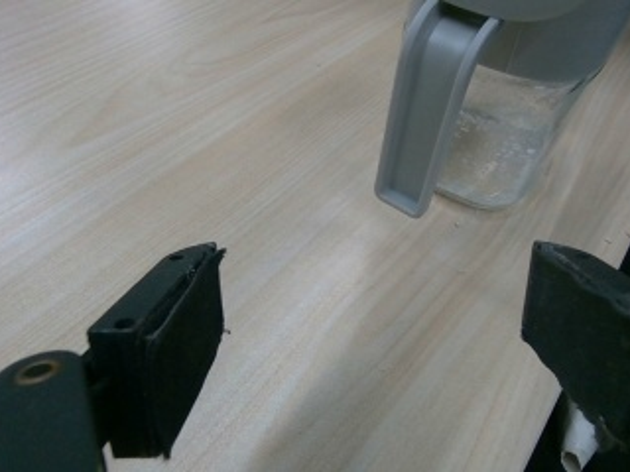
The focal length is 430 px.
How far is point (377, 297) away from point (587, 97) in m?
0.195

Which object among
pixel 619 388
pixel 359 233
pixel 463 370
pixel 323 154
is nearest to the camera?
pixel 619 388

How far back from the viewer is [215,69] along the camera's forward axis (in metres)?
0.262

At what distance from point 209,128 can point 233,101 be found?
27 millimetres

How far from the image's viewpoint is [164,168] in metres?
0.210

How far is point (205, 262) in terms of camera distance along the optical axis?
8.8cm

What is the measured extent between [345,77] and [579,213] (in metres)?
0.151

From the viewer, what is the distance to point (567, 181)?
204 mm

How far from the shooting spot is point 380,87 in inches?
9.94

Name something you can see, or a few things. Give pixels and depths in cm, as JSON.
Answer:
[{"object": "jar", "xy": [503, 128], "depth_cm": 15.8}]

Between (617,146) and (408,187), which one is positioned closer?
(408,187)

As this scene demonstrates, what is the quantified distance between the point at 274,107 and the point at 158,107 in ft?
0.208

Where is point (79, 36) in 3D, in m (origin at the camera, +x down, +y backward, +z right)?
(-0.131, -0.285, -0.153)

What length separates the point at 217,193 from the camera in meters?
0.200

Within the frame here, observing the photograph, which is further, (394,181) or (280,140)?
(280,140)

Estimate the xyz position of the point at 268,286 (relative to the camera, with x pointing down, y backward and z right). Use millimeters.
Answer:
(20, -170, -18)

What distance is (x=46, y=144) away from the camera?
0.219 m

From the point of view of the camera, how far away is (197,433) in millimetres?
137
